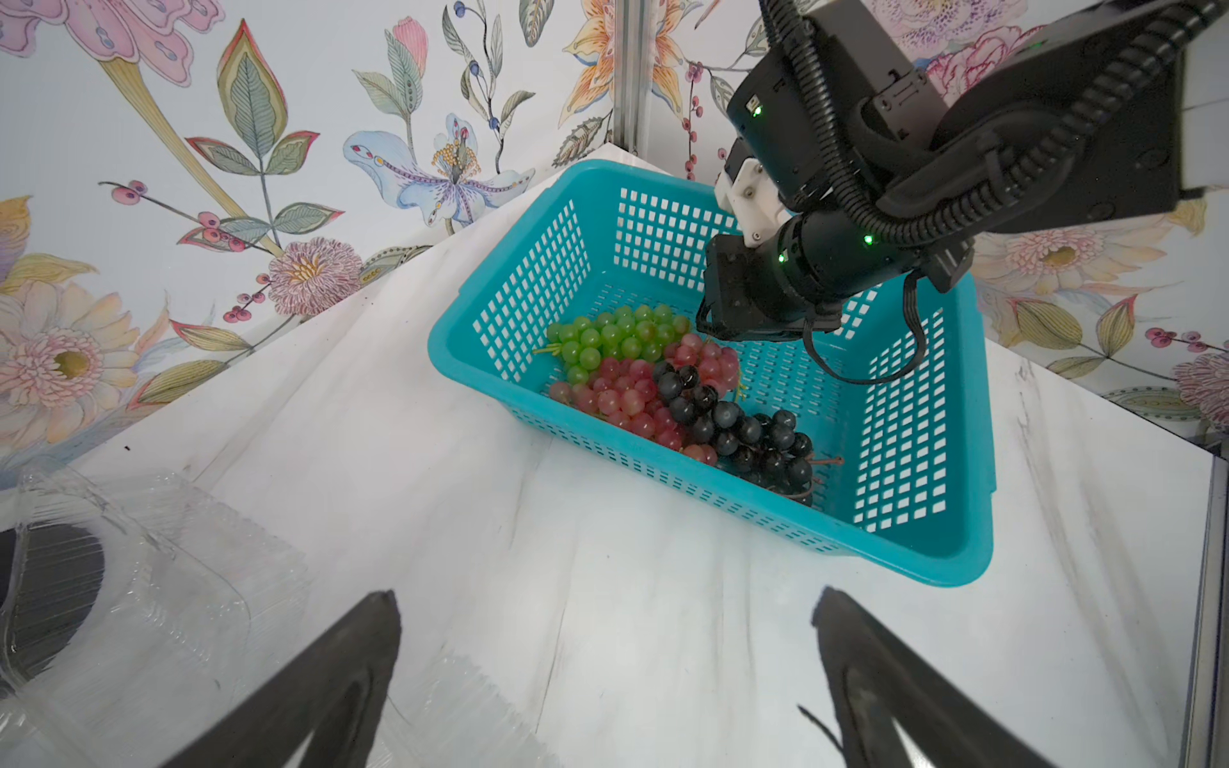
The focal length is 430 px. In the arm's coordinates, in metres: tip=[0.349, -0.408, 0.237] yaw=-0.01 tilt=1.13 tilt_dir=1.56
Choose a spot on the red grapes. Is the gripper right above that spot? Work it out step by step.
Red grapes: at (626, 398)
Going straight down, the gripper lands at: (606, 690)
Gap right in the image: about 0.014 m
Gap up in the image: about 0.172 m
Image right, in the arm's axes = (cos(yaw), sin(yaw)) = (cos(-0.01), sin(-0.01)) = (1.000, -0.010)
Image up, in the arm's axes = (-sin(yaw), cos(yaw)) = (0.010, 1.000)
Move = gap right * image right + gap up * image up = 0.014 * (1.000, -0.010) + 0.172 * (0.010, 1.000) = (0.016, 0.172) m
Target = tip + move = (0.349, -0.408) + (0.016, 0.172) = (0.365, -0.236) m
Distance to move = sqrt(0.016^2 + 0.172^2) = 0.173 m
Lined up (within 0.02 m)? 0.173 >= 0.02, so no
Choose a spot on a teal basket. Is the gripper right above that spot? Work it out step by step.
Teal basket: at (932, 557)
Going straight down, the gripper lands at: (606, 690)
Gap right in the image: about 0.176 m
Gap up in the image: about 0.051 m
Image right, in the arm's axes = (cos(yaw), sin(yaw)) = (cos(-0.01), sin(-0.01)) = (1.000, -0.010)
Image up, in the arm's axes = (-sin(yaw), cos(yaw)) = (0.010, 1.000)
Move = gap right * image right + gap up * image up = 0.176 * (1.000, -0.010) + 0.051 * (0.010, 1.000) = (0.177, 0.049) m
Target = tip + move = (0.349, -0.408) + (0.177, 0.049) = (0.526, -0.359) m
Distance to move = sqrt(0.177^2 + 0.049^2) = 0.184 m
Lined up (within 0.02 m)? 0.184 >= 0.02, so no
